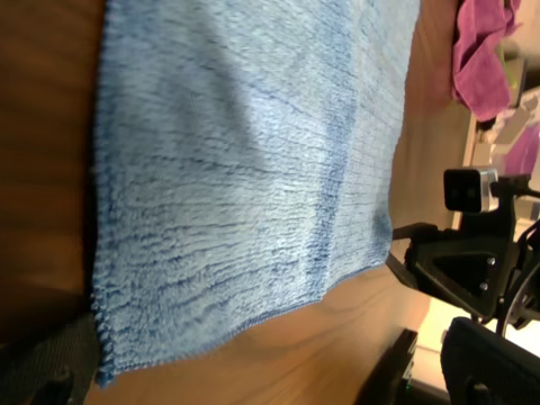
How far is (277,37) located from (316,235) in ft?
0.373

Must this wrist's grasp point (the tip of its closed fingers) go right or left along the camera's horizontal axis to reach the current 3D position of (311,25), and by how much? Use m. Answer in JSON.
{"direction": "right", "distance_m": 0.021}

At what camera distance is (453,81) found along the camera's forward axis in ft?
1.990

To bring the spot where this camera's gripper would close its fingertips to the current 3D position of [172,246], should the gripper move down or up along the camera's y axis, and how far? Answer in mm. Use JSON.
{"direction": "up", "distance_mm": 19}

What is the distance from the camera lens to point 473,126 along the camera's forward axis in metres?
1.104

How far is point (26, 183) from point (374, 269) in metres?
0.329

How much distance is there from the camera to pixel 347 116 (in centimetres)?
23.0

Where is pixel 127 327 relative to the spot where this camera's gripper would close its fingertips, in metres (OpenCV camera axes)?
(-0.040, 0.003, 0.012)

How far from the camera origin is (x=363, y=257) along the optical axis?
1.023ft

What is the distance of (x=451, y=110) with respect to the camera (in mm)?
673

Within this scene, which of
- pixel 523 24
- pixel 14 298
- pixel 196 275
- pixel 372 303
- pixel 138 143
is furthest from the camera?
pixel 523 24

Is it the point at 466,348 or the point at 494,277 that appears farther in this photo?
the point at 494,277

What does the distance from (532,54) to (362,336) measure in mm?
1321

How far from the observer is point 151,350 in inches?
4.53

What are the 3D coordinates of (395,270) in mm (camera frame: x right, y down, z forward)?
(118, 64, 344)

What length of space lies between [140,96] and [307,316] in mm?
177

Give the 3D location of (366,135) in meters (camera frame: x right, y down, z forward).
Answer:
(0.071, -0.049, 0.269)

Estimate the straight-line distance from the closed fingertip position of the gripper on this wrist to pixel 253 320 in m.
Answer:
0.078

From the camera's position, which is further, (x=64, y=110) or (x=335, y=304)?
(x=335, y=304)

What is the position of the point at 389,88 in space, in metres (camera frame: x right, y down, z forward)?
(0.099, -0.094, 0.302)

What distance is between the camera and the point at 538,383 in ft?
0.208

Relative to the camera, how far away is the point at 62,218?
0.282 feet

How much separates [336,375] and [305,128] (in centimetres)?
22.7

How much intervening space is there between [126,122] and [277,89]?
77mm

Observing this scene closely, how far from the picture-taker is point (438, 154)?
2.011ft

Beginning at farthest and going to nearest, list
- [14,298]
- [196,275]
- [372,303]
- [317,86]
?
[372,303] → [317,86] → [196,275] → [14,298]

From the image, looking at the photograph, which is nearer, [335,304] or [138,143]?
[138,143]
